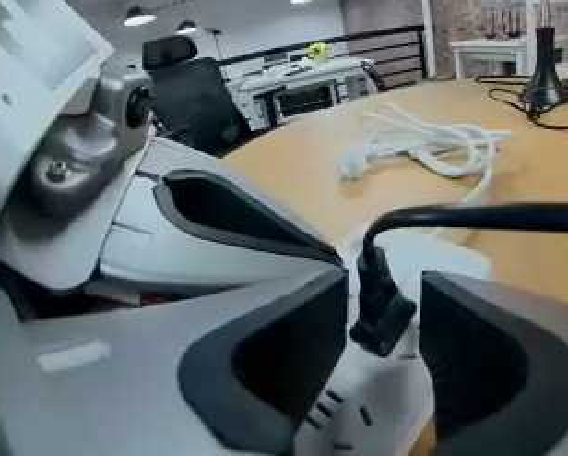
1. Distance from camera: which is greater, pixel (419, 21) or pixel (329, 261)?
pixel (419, 21)
2. Which object, pixel (277, 8) or pixel (170, 165), has more distance to the camera?
pixel (277, 8)
3. Guess how far the plug seen at (378, 309) is from the lens. Use millimetres. Number only.
116
4. Depth estimate for pixel (207, 255), please. Use millimetres. Number only.
111
5. How far does pixel (305, 207) lie from the point of view of this shot? Use millimetres. Number only.
276
6. what is distance between the plug seen at (378, 309) and pixel (207, 255)
Use millimetres. Number only.
71
7. What's the distance from my viewpoint to pixel (441, 170)? Use millimetres. Number only.
232
